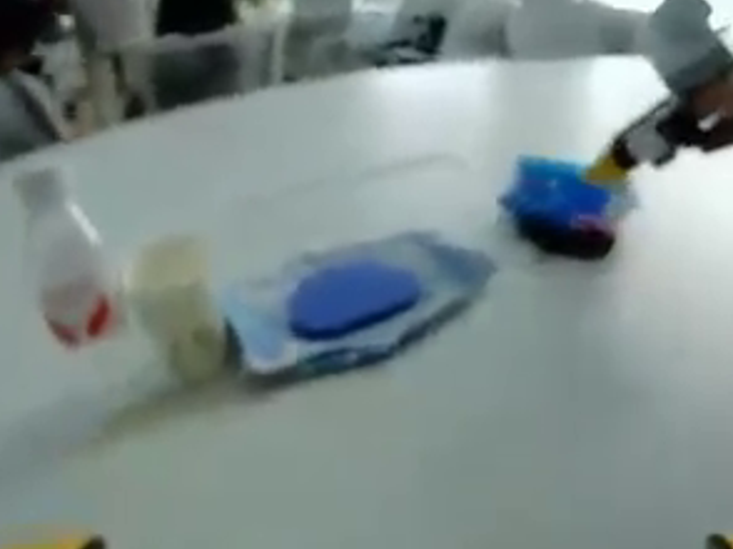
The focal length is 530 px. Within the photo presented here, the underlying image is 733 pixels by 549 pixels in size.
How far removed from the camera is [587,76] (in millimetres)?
1243

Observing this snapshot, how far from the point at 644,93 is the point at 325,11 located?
7.548ft

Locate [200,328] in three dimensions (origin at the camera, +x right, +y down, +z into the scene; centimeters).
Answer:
(-10.8, 3.3, 33.1)

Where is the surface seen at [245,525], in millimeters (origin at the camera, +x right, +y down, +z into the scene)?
(-66, 132, 255)

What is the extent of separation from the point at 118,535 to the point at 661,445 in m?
0.327

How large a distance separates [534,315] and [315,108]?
0.687 m

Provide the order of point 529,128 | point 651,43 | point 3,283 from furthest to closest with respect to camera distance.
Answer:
point 529,128, point 3,283, point 651,43

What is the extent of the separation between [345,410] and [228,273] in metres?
0.204

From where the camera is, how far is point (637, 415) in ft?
0.986

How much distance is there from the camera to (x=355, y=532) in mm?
250

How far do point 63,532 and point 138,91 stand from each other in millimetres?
1374

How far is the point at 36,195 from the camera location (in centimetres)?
26.2

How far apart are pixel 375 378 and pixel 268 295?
0.384 feet

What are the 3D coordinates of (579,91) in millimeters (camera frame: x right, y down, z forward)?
(465, -417, 1065)

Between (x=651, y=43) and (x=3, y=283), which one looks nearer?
(x=651, y=43)

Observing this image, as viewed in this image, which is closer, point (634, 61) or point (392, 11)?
point (634, 61)

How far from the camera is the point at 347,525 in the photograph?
0.254 meters

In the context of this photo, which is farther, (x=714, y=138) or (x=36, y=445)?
(x=714, y=138)

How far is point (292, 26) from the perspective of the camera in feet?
9.281

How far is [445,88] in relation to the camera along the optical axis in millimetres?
1058

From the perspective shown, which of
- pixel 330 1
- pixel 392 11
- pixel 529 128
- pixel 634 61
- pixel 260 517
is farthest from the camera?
pixel 392 11

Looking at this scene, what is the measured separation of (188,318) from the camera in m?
0.322

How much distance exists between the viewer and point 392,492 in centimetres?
27.0
